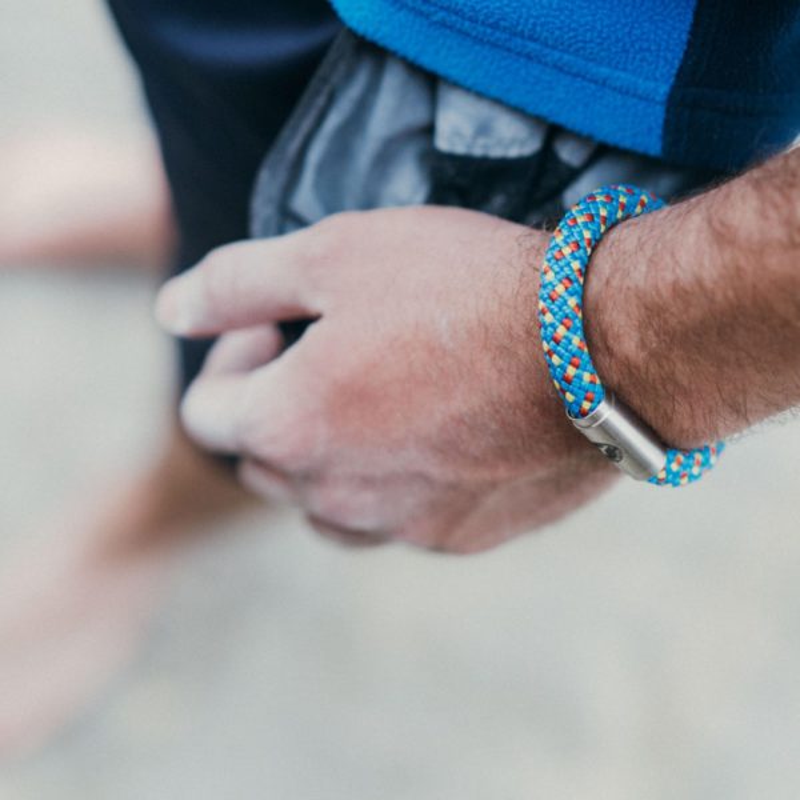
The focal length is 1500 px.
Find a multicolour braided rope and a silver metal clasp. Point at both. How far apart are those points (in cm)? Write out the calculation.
Multicolour braided rope: at (571, 316), depth ~ 37.2 cm
Silver metal clasp: at (623, 438), depth ~ 38.1 cm
Offset across the image ~ 3.4 cm
Depth offset = 38.1 - 37.2 = 0.9 cm
Total distance = sqrt(offset across the image**2 + depth offset**2) = sqrt(3.4**2 + 0.9**2) = 3.5 cm
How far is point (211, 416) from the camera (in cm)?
48.2
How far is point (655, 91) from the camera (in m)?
0.39
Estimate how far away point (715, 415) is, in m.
0.38
